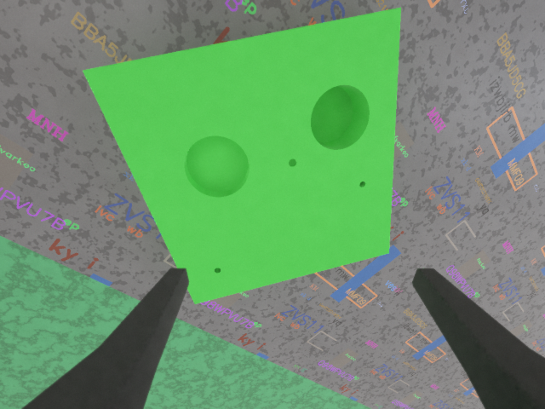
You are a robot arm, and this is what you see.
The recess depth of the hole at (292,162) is 0.3 centimetres.
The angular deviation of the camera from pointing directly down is 28°.
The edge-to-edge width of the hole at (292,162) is 0.6 centimetres.
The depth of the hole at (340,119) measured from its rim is 2.4 centimetres.
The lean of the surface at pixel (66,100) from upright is 90°.
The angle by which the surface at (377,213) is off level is 0°.
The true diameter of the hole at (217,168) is 4.2 centimetres.
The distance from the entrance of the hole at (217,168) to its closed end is 0.9 centimetres.
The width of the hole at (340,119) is 4.0 centimetres.
